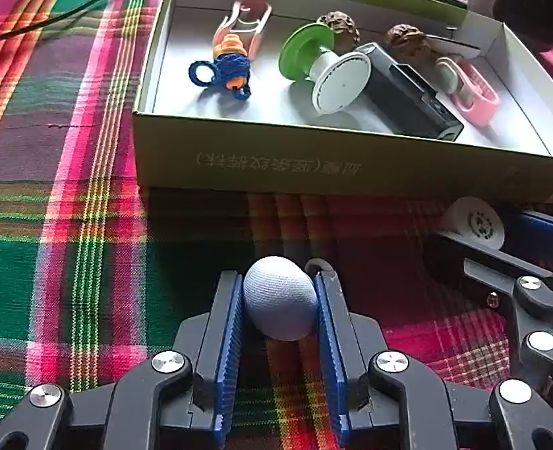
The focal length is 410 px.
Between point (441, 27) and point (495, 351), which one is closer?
point (495, 351)

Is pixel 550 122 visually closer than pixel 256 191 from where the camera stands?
No

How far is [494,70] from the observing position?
10.35 inches

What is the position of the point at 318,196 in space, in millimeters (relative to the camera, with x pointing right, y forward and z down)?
(16, 157, -11)

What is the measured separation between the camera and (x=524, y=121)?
232 mm

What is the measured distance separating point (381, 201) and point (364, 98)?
0.224 feet

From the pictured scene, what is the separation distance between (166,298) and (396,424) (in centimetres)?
8.2

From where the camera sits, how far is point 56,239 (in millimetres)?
127

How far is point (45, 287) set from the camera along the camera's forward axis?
11.7cm

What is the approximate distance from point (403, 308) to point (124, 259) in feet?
0.324

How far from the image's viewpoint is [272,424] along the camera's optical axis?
4.34 inches

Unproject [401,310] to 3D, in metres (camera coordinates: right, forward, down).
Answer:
(0.044, 0.140, 0.031)

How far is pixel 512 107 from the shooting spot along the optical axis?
239 mm

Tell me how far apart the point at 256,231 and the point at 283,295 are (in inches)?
1.58

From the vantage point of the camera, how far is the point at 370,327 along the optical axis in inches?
3.78

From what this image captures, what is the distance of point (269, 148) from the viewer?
0.432 ft

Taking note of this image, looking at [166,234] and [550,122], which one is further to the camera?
[550,122]

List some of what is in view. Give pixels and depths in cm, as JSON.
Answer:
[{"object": "pale blue egg-shaped ball", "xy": [281, 297], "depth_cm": 11.0}]
